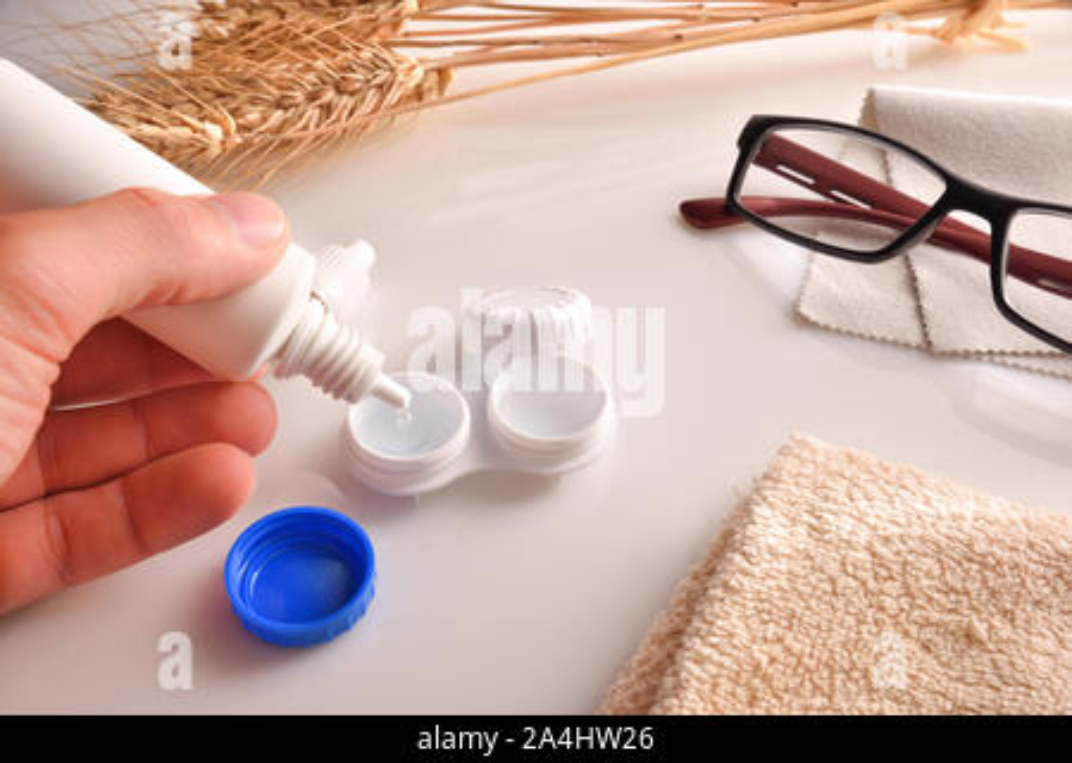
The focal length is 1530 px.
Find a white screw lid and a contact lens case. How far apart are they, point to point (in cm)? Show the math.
White screw lid: pixel (530, 315), depth ≈ 34.3 cm
Contact lens case: pixel (496, 411), depth ≈ 32.9 cm
Difference across the image ≈ 2.2 cm
Depth difference = 34.3 − 32.9 = 1.4 cm
Straight-line distance = √(difference across the image² + depth difference²) = √(2.2² + 1.4²) = 2.6 cm
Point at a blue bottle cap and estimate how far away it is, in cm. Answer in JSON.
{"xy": [301, 575], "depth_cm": 30.9}
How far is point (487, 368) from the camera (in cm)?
34.3
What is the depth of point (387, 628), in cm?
30.4
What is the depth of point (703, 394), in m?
0.347
